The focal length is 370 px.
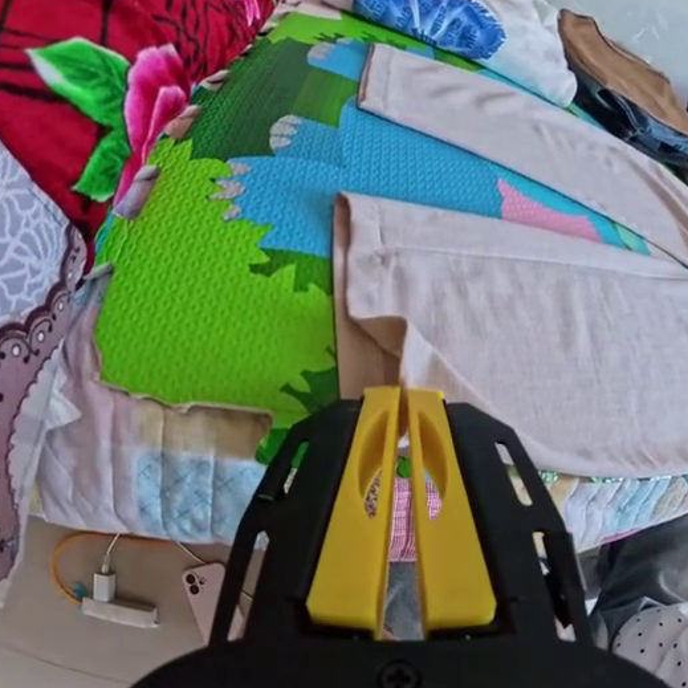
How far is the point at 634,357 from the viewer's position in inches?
10.74

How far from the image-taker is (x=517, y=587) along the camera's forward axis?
0.05 m

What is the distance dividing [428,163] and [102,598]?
0.84 metres

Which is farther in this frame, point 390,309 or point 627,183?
point 627,183

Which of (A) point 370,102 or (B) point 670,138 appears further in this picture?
(B) point 670,138

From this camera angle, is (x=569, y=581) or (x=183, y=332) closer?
(x=569, y=581)

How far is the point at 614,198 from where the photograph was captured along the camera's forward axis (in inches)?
15.13

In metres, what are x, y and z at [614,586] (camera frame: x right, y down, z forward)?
(0.511, 0.468, 0.495)

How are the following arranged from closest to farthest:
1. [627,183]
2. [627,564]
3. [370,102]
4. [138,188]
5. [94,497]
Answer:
[94,497] → [138,188] → [370,102] → [627,183] → [627,564]

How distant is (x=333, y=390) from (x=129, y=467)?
121 mm

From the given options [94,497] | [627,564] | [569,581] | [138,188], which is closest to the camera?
[569,581]

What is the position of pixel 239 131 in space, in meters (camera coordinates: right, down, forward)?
(-0.083, -0.159, 0.256)

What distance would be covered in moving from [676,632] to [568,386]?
0.45m

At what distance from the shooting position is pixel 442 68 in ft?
1.31

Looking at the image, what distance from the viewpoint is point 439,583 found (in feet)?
0.19

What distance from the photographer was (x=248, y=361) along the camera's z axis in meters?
0.20

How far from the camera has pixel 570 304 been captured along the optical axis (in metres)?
0.28

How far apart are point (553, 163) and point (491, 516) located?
449mm

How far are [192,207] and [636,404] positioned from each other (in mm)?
372

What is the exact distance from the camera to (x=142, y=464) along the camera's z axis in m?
0.18

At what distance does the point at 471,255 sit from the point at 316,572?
248 millimetres

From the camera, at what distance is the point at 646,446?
234 mm

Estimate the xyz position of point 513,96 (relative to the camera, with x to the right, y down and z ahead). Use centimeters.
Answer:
(21.5, -34.7, 41.6)
